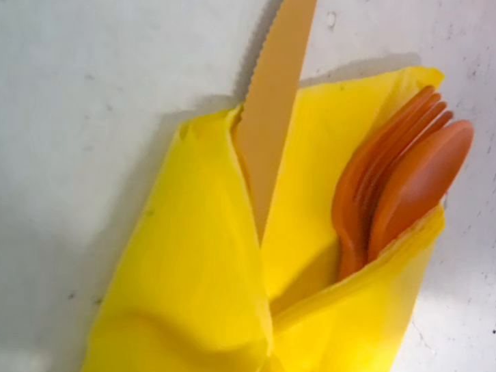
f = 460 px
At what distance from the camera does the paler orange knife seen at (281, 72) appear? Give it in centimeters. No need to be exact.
11 centimeters
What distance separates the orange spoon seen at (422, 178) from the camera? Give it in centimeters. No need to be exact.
13 centimeters
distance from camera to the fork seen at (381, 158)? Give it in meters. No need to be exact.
0.13 meters
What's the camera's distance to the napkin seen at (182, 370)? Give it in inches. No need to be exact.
3 inches
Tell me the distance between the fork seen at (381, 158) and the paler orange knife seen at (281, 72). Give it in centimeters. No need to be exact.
4 centimeters
